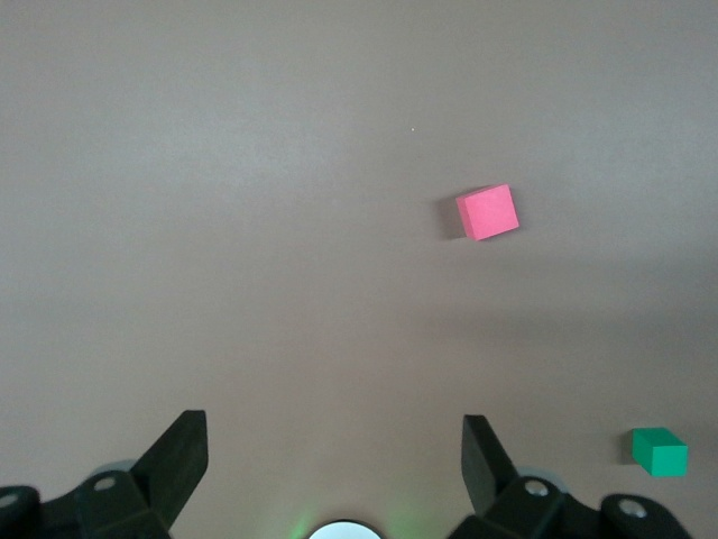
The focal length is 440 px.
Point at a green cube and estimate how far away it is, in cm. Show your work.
Location: (659, 451)
Opposite edges: (660, 428), (660, 476)
Apparent span = 476 − 428 = 48 px
Real span ≈ 7.1 cm
Depth = focal length × real span ÷ apparent span = 440 × 7.1 ÷ 48 = 65.1 cm
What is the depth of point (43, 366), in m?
0.698
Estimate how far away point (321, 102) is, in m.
0.610
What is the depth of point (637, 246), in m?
0.629
